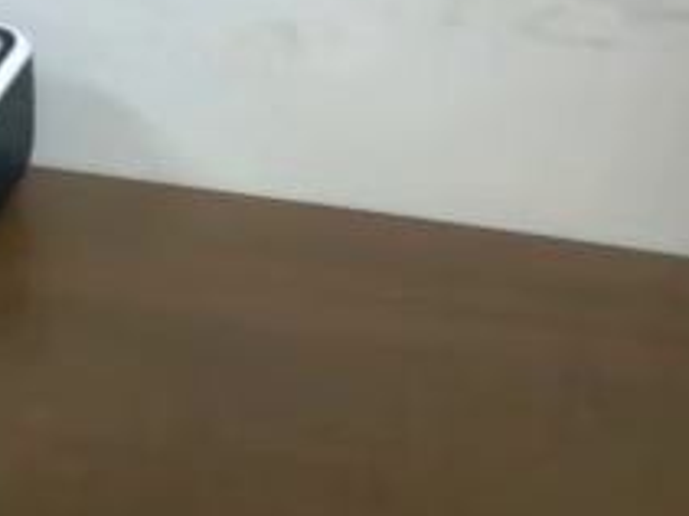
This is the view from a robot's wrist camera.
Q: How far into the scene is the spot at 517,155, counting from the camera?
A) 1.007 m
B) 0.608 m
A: B
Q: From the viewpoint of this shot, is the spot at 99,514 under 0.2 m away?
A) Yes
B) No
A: B
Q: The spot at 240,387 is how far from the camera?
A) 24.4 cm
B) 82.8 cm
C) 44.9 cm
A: C
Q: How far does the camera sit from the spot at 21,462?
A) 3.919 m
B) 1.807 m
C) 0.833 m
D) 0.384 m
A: D
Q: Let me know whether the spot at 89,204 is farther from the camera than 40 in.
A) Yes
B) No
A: B
